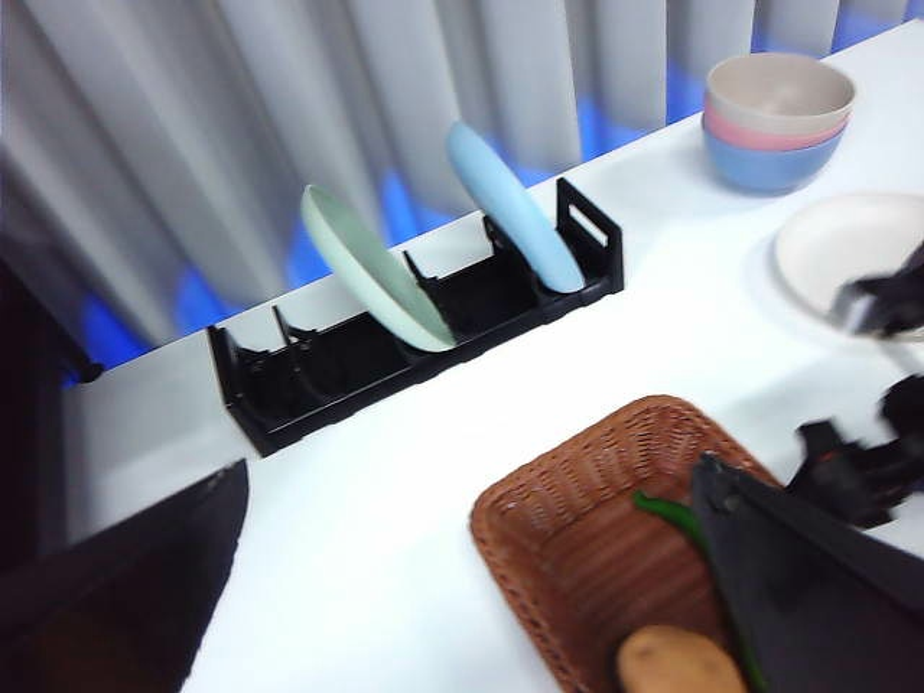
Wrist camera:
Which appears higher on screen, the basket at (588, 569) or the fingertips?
the fingertips

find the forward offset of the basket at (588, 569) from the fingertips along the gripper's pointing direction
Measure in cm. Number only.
29.2

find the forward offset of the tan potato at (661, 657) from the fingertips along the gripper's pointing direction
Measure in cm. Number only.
18.2

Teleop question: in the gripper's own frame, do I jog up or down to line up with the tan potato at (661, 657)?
down

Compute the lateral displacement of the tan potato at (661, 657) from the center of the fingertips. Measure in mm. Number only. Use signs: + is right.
+110

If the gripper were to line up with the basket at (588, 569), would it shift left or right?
right

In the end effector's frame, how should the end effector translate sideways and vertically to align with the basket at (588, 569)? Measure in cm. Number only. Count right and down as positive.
[+8.7, +25.9]

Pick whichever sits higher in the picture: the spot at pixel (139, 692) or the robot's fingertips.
the robot's fingertips

